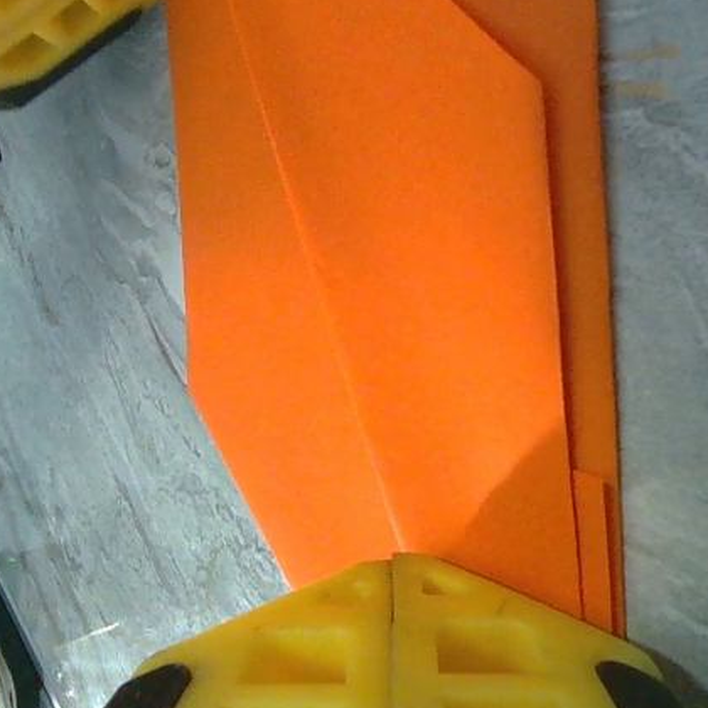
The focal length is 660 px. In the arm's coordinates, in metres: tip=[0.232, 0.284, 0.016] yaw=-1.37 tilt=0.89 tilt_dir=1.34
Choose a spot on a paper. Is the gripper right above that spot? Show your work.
Paper: pixel (385, 277)
Spot straight below the gripper: (420, 580)
Gap right in the picture ≈ 0.000 m
Gap up in the picture ≈ 0.045 m
Picture right, in the arm's axes = (cos(yaw), sin(yaw)) = (cos(-1.37), sin(-1.37)) = (0.199, -0.980)
Picture up, in the arm's axes = (-sin(yaw), cos(yaw)) = (0.980, 0.199)
Move = gap right · picture right + gap up · picture up = 0.000 · (0.199, -0.980) + 0.045 · (0.980, 0.199) = (0.044, 0.009) m
Goal = tip + move = (0.232, 0.284) + (0.044, 0.009) = (0.276, 0.293) m
Distance to move = √(0.044² + 0.009²) = 0.045 m
Lined up (within 0.02 m)? 0.045 ≥ 0.02, so no
